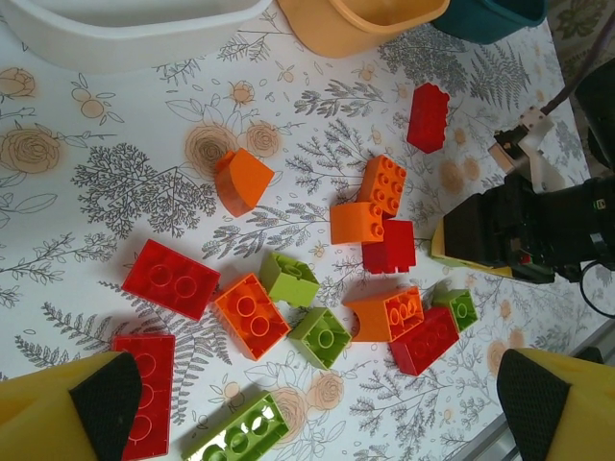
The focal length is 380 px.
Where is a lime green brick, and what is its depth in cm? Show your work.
Position in the image: (321, 338)
Edge pixels: (303, 355), (338, 320)
Size in pixels = √((338 - 303)² + (355 - 320)²) = 49 px
Physical size ≈ 3.5 cm
Distance from the camera = focal length × physical size / size in pixels = 380 × 3.5 / 49 = 27.1 cm
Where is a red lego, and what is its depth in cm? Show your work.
Position in the image: (163, 278)
Edge pixels: (134, 263), (208, 299)
Size in pixels = √((208 - 134)² + (299 - 263)²) = 82 px
Physical size ≈ 4.7 cm
Distance from the camera = focal length × physical size / size in pixels = 380 × 4.7 / 82 = 21.8 cm
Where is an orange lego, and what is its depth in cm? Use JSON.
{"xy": [242, 177], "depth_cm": 24.2}
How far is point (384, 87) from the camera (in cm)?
37.1
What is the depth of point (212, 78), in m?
0.276
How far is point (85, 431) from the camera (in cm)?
7.4
